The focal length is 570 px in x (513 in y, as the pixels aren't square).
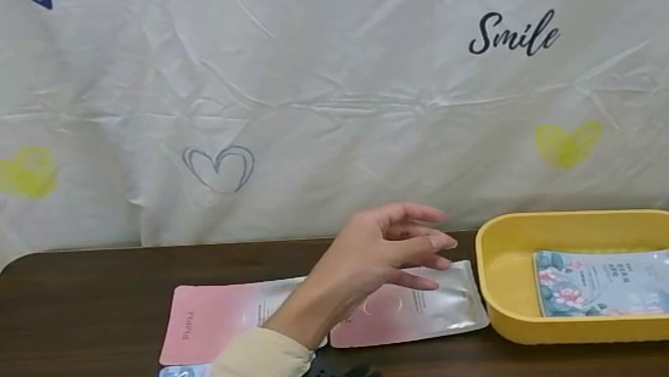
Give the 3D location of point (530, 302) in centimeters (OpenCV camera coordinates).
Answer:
(20.3, 13.1, 56.5)

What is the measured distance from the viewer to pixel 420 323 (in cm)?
57.7

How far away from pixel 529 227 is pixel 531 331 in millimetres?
170

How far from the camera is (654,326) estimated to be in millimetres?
504

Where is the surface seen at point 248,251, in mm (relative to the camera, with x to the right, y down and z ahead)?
(-107, 90, 751)

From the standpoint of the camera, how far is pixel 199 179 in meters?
0.68

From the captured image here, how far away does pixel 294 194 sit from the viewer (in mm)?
685

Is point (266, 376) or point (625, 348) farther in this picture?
point (625, 348)

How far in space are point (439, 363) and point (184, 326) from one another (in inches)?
10.68

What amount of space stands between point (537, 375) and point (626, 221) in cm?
23.7

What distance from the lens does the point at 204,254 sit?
74.5cm

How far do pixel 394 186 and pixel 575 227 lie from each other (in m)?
0.22

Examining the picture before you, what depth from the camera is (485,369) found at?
21.09 inches

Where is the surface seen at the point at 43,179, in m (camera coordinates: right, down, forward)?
(-0.322, -0.007, 0.725)

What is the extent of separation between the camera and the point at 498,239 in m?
0.65

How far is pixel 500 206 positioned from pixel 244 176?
1.014 feet

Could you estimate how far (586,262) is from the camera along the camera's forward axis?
60.1 centimetres

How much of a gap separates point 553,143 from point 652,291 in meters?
0.21

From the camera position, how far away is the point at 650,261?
0.59m

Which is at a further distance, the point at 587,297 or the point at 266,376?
the point at 587,297
